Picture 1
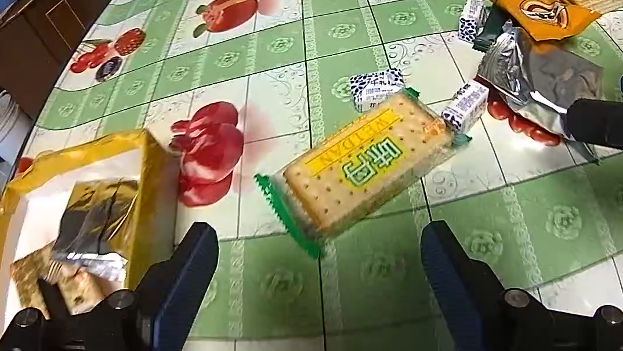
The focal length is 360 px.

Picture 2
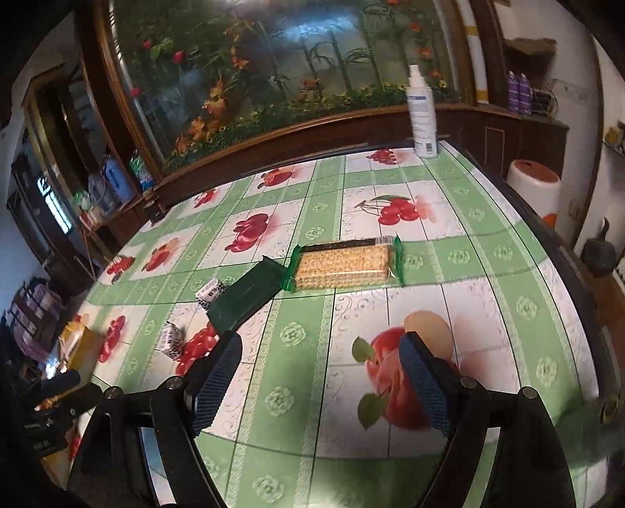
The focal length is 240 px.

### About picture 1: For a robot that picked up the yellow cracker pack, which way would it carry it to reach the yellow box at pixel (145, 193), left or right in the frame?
left

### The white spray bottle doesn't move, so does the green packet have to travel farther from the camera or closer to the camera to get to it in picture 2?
farther

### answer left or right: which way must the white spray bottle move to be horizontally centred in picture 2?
left

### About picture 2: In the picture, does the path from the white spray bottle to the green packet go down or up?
down

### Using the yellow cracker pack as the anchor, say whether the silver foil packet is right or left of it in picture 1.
right

